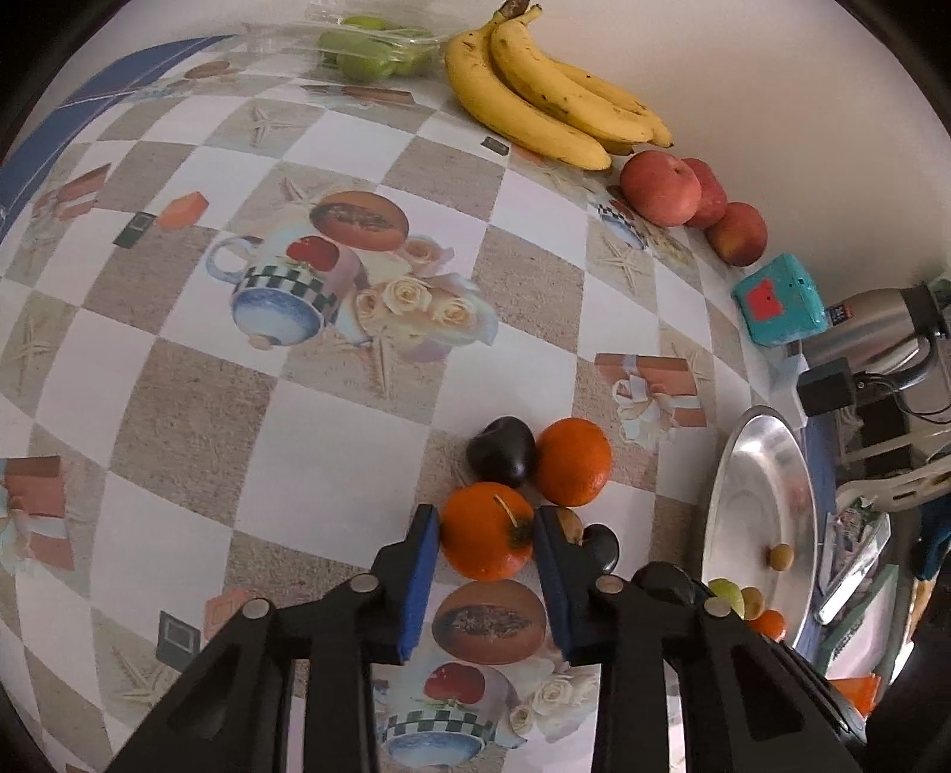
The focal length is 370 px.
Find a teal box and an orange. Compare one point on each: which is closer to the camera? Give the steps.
Teal box: pixel (780, 304), depth ~ 25.5 cm
Orange: pixel (572, 468), depth ~ 13.5 cm
Depths: 13.5 < 25.5
Closer to the camera: orange
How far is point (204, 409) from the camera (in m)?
0.113
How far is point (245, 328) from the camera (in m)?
0.126
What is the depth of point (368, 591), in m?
0.073
